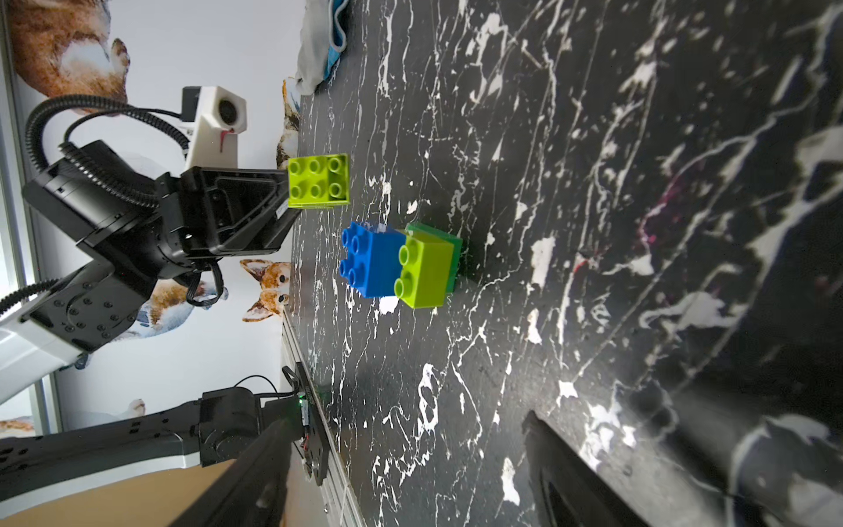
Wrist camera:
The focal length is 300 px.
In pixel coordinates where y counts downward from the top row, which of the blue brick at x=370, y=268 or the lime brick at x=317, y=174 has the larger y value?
the blue brick
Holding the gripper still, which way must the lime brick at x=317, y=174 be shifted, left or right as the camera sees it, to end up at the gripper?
right
